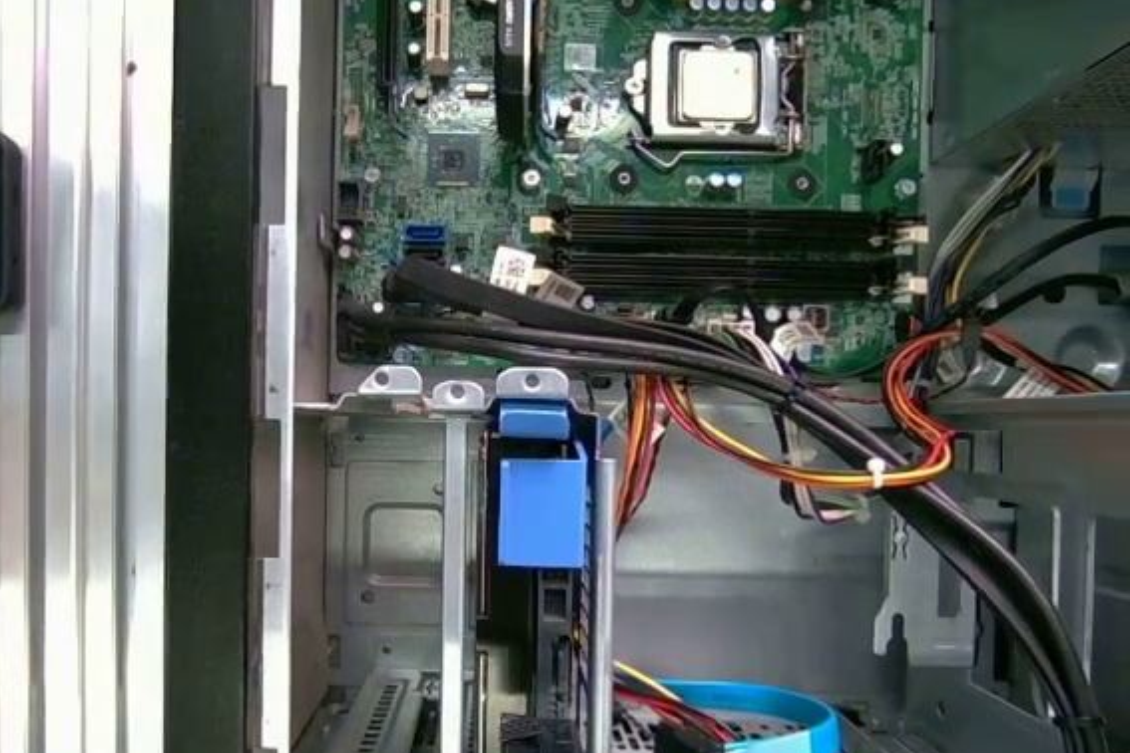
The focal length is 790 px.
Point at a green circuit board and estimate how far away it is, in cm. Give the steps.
Location: (608, 0)
Opposite edges: (341, 126), (919, 126)
Apparent span = 919 - 341 = 578 px
Physical span ≈ 24.1 cm
Distance = focal length × physical span / apparent span = 790 × 24.1 / 578 = 32.9 cm
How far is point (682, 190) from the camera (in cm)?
32.6
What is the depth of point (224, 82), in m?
0.172
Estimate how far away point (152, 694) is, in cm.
35.1
